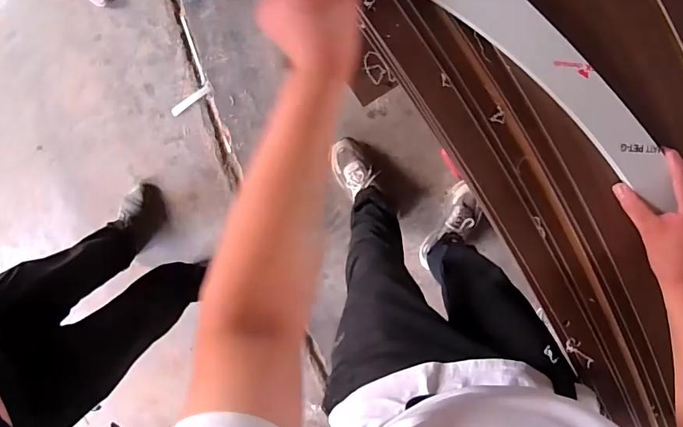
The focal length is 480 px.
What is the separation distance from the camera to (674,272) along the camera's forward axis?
1.335ft

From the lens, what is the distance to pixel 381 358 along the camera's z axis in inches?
24.86

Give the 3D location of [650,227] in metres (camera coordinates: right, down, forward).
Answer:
(0.327, 0.016, 0.431)

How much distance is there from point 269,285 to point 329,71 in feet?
0.627

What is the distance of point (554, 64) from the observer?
16.50 inches

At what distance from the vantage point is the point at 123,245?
4.692 feet

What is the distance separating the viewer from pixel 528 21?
0.408m

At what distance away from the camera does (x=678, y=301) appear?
1.338 feet

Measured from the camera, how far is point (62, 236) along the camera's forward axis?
1.554 meters

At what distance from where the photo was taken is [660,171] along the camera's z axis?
0.427m

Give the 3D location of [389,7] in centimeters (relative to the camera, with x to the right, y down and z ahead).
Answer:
(5.3, -23.6, 51.2)

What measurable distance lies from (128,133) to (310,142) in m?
1.265

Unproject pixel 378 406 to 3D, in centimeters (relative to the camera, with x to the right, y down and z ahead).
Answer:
(4.4, 24.5, 57.0)

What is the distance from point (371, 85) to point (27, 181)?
56.93 inches

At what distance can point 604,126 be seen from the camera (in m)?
0.431
